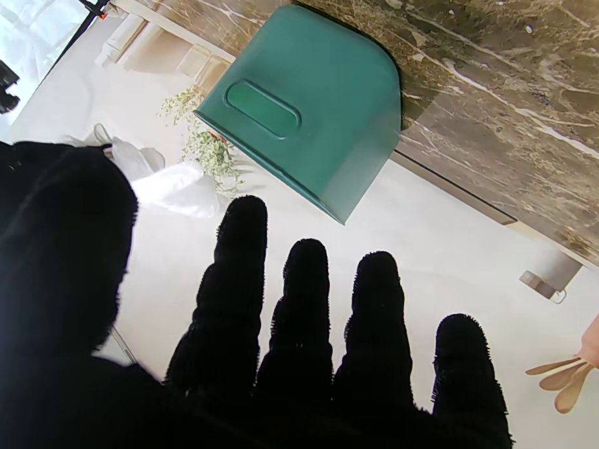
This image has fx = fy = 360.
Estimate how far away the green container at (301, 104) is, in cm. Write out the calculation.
Physical span ≈ 14.4 cm
Opposite edges: (268, 168), (364, 37)
Apparent span = √((364 − 268)² + (168 − 37)²) = 162 px
Depth = focal length × physical span / apparent span = 360 × 14.4 / 162 = 32.0 cm
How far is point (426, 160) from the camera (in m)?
0.503
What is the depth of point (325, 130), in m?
0.307
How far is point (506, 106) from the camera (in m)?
0.273
